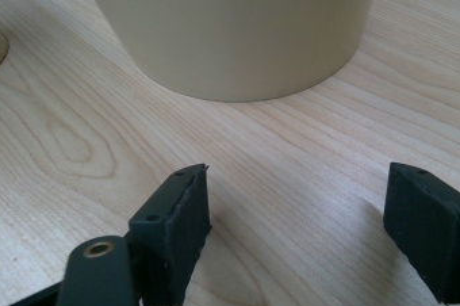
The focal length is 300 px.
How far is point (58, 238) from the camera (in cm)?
10.3
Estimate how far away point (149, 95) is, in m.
0.137
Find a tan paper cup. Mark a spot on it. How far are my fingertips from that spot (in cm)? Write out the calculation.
Where the fingertips would meet: at (296, 179), depth ≈ 11.2 cm
Tan paper cup: at (223, 50), depth ≈ 11.0 cm
Forward = object depth - fingertip depth = 11.0 - 11.2 = -0.2 cm
Right of the fingertips ≈ -2.7 cm
Down from the fingertips ≈ -4.8 cm
Total distance = √(forward² + right² + down²) = √((-0.2)² + (-2.7)² + (-4.8)²) = 5.5 cm
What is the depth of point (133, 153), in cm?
12.1
